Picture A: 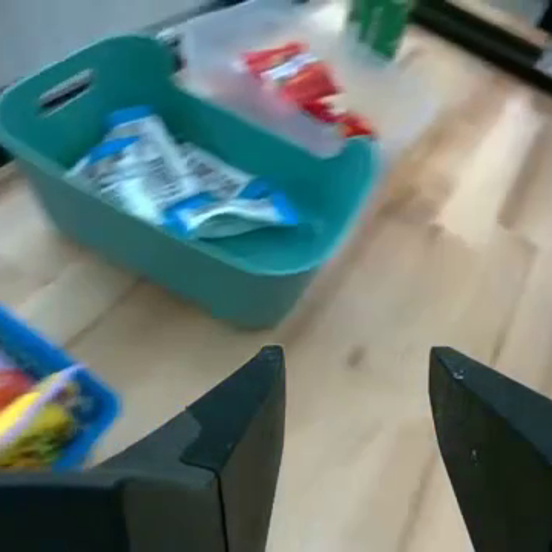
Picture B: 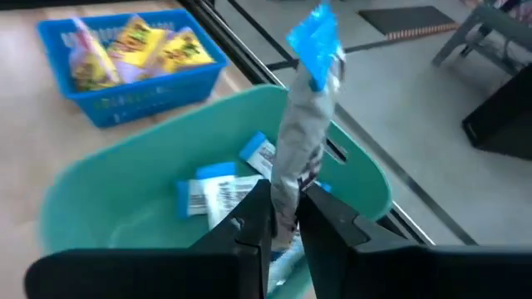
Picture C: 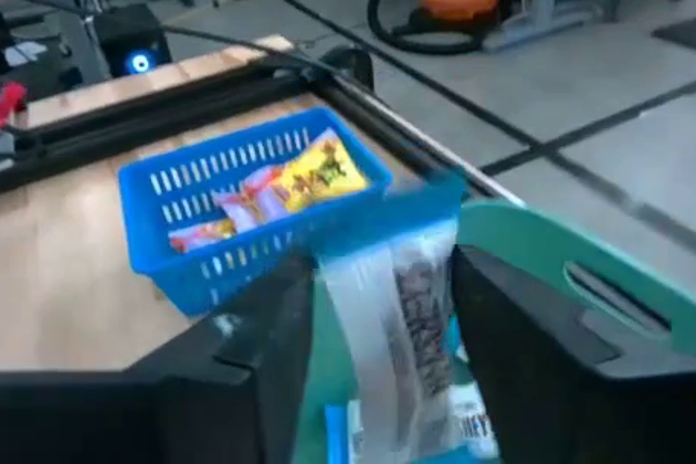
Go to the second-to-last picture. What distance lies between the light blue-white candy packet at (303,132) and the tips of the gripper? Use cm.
4.2 centimetres
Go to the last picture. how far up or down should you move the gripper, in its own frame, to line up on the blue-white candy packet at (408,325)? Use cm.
down 1.1 centimetres
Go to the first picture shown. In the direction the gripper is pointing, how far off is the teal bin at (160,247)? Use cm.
15.3 centimetres
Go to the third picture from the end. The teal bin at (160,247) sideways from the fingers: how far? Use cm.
left 9.1 centimetres
